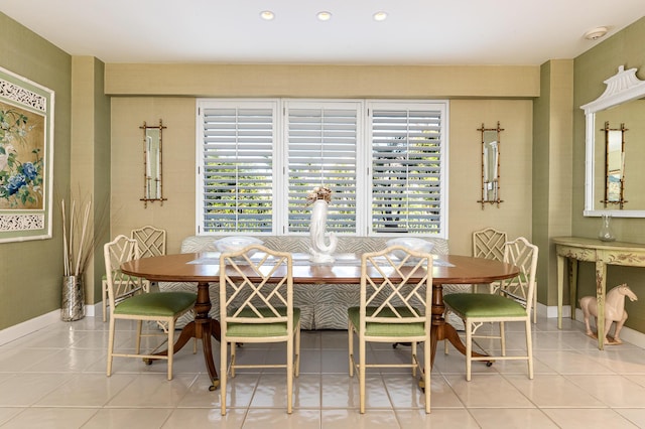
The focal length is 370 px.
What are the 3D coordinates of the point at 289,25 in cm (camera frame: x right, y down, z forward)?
(-30, -171, 333)

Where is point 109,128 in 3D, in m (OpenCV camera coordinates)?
(-2.48, -1.00, 4.29)

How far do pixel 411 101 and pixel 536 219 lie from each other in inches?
77.7

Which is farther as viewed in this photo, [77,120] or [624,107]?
[77,120]

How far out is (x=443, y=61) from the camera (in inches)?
161

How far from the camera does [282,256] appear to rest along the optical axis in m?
2.04

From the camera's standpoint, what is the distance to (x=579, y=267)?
3.84m

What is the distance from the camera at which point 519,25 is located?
3291mm

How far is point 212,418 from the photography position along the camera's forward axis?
2.01 metres

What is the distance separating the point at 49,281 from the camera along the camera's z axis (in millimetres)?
3680

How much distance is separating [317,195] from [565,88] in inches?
126

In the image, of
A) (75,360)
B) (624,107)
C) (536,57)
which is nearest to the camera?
(75,360)

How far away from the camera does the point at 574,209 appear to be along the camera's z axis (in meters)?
3.96

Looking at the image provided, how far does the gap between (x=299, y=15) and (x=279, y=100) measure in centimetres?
125

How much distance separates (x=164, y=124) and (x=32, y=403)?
305 cm

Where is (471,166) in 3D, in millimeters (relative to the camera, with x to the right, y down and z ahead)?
(1742, -561, 4316)

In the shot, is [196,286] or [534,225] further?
[534,225]

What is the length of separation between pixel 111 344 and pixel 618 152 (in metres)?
4.49

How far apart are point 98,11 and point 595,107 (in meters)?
4.65

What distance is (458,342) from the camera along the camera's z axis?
255 cm

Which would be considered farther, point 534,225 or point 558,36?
point 534,225

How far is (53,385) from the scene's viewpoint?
2.37 meters

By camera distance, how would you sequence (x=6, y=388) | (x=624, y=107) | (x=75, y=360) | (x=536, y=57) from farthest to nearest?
1. (x=536, y=57)
2. (x=624, y=107)
3. (x=75, y=360)
4. (x=6, y=388)
